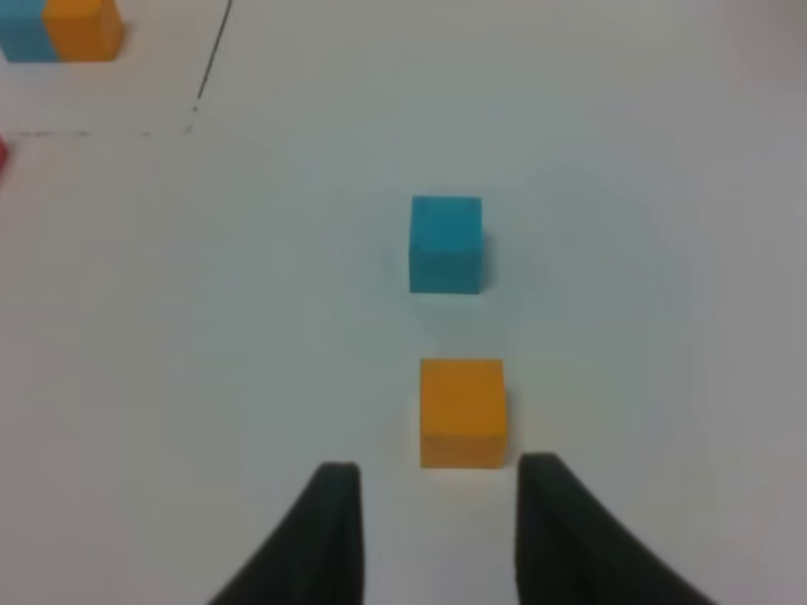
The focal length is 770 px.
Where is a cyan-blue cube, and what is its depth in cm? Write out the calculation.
Pixel: (447, 245)
Edge pixels: (446, 292), (448, 196)
Size in pixels = sqrt((448 - 446)^2 + (292 - 196)^2) = 96 px
True size: about 5.4 cm
Distance from the camera = focal length * true size / size in pixels = 770 * 5.4 / 96 = 43.3 cm
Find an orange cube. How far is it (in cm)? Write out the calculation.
Pixel: (462, 411)
Edge pixels: (464, 359), (464, 468)
Size in pixels = 468 - 359 = 109 px
True size: about 5.2 cm
Distance from the camera = focal length * true size / size in pixels = 770 * 5.2 / 109 = 36.7 cm
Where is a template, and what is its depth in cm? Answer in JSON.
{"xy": [62, 28], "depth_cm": 54.7}
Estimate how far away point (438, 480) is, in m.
0.37
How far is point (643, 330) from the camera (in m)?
0.43
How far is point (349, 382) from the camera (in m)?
0.41
